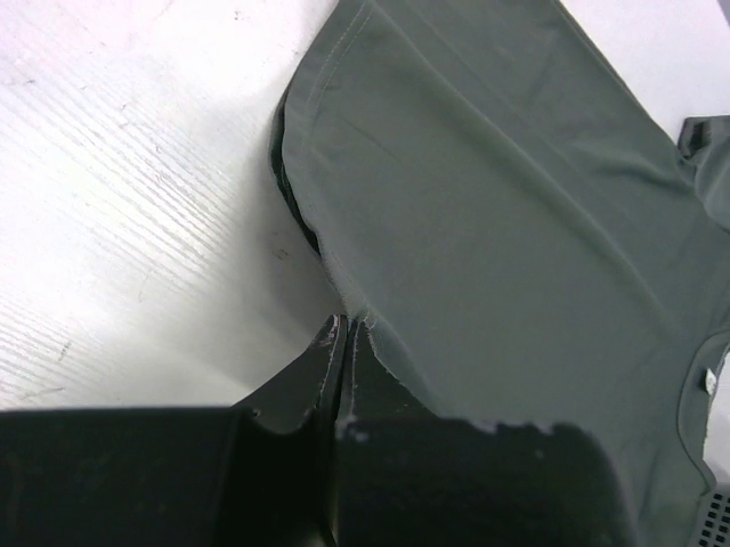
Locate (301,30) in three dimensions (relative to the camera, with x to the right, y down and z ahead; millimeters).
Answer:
(-36, -148, 265)

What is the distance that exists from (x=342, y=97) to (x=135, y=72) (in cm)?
11.5

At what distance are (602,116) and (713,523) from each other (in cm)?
44.6

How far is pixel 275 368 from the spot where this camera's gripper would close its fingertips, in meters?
0.123

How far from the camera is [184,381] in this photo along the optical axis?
23.5 cm

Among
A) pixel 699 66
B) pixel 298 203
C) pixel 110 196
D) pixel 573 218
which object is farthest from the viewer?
pixel 699 66

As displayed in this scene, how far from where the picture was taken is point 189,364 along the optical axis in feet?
0.775

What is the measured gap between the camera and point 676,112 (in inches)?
18.00

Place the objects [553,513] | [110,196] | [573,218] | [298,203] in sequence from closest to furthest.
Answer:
[553,513] < [110,196] < [298,203] < [573,218]

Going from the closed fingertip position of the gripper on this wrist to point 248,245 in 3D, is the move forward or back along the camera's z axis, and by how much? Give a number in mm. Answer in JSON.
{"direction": "forward", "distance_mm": 101}

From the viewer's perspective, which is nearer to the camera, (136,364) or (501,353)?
(136,364)

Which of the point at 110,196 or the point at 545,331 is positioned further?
the point at 545,331

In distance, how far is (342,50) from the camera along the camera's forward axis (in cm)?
27.4

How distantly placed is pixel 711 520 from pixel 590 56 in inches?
19.59

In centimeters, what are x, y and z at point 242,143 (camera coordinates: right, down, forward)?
(-6.7, -7.5, 24.9)

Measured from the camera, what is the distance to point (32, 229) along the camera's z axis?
0.667 ft

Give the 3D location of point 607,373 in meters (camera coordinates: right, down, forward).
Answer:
(0.223, 0.086, 0.405)

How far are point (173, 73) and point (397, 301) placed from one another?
18.4cm

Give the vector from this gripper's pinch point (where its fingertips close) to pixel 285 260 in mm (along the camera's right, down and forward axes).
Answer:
(-40, -28, 112)

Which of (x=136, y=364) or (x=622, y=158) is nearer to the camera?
(x=136, y=364)

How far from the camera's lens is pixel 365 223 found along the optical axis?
285 mm

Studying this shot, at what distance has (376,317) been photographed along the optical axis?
0.281m

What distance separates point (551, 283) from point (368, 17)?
0.794ft

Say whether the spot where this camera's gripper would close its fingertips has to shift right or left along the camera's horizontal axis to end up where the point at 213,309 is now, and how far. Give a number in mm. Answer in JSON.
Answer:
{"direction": "left", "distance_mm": 75}

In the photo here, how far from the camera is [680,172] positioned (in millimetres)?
458

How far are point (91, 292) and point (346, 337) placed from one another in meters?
0.156

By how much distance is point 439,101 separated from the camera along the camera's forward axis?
311 millimetres
